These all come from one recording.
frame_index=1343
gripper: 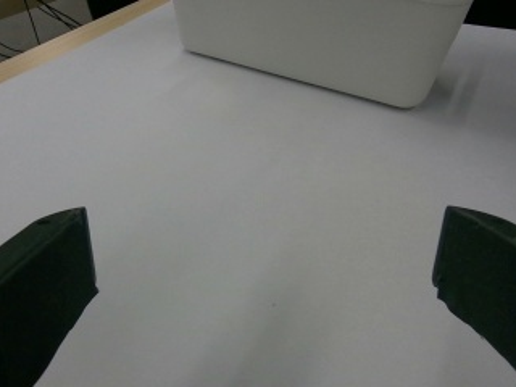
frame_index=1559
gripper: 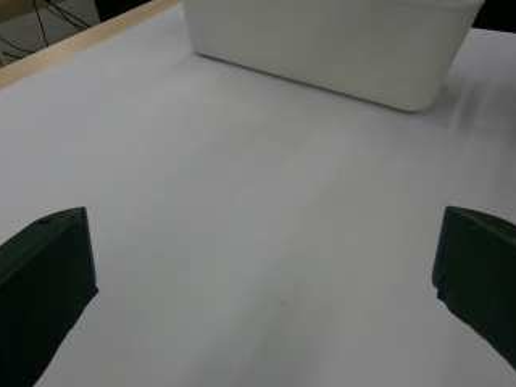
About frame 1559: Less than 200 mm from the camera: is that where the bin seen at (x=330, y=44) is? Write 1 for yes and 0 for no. 0
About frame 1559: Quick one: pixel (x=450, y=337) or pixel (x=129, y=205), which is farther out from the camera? Pixel (x=129, y=205) is farther.
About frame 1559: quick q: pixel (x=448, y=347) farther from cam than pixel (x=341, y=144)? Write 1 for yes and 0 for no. 0
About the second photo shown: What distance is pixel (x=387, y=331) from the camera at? Somewhere near 187 mm.
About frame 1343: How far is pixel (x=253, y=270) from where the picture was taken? It's about 205 mm away.
